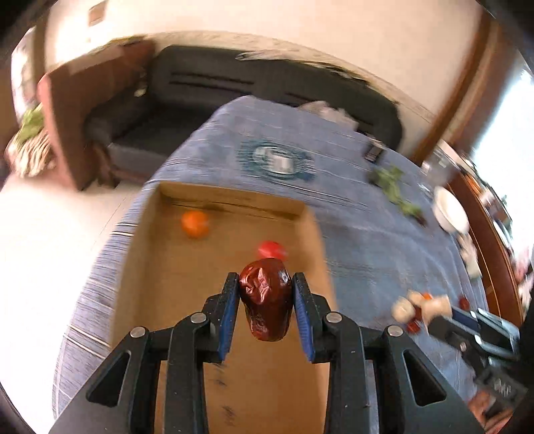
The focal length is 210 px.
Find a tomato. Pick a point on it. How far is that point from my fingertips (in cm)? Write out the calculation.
Where the fingertips would meet: pixel (265, 278), depth ≈ 13.1 cm
Tomato: pixel (269, 249), depth ≈ 22.9 cm
Ahead = object depth − fingertip depth = 22.9 − 13.1 = 9.8 cm
Right of the fingertips ≈ 0.4 cm
Down from the fingertips ≈ -0.7 cm
Total distance = √(ahead² + right² + down²) = √(9.8² + 0.4² + (-0.7)²) = 9.8 cm
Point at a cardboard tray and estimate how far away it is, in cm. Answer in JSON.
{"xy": [266, 388], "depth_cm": 15.4}
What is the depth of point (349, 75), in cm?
107.5
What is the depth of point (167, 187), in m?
0.228
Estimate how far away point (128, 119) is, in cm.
90.6
